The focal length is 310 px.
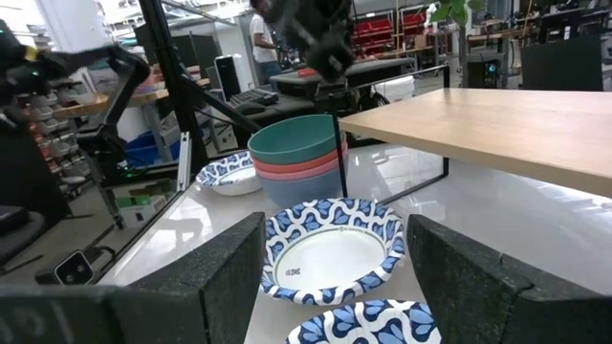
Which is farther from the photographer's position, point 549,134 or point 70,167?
point 70,167

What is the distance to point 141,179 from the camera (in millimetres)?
855

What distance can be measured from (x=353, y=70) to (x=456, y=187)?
86.6cm

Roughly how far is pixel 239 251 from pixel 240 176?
620mm

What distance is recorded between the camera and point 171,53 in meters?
0.703

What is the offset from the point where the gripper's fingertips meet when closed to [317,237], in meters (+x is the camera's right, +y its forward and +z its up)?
(-0.002, 0.299, -0.066)

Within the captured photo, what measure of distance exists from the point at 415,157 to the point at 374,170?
97 millimetres

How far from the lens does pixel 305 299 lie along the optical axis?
0.850 feet

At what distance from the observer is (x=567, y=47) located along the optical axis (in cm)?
342.5

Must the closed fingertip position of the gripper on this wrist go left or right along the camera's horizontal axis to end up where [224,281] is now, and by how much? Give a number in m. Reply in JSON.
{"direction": "left", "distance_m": 0.031}

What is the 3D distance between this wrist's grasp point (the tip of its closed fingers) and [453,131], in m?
0.209

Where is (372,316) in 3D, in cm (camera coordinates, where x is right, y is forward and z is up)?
(4.7, 23.3, -10.9)

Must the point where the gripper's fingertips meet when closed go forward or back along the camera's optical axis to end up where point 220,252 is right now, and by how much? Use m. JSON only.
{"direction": "back", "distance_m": 0.034}

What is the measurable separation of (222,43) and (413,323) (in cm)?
418.9

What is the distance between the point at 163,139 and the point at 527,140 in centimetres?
248.9

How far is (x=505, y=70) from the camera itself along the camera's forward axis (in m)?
4.506

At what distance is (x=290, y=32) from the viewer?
1.581 feet

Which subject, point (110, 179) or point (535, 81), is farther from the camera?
point (535, 81)

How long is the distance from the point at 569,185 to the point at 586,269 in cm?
19.0

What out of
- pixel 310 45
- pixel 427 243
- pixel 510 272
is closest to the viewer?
pixel 510 272

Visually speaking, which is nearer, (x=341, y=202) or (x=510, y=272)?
(x=510, y=272)

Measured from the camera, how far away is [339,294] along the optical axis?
10.11 inches

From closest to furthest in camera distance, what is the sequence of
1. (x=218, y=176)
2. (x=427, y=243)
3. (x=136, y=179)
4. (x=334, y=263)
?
1. (x=427, y=243)
2. (x=334, y=263)
3. (x=218, y=176)
4. (x=136, y=179)

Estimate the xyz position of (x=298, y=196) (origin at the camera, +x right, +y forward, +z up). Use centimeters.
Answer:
(-1.8, 44.5, -3.2)

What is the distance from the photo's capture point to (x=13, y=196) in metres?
1.991

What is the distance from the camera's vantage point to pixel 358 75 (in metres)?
1.222

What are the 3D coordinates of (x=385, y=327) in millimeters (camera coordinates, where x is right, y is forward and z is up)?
(56, 230, -115)
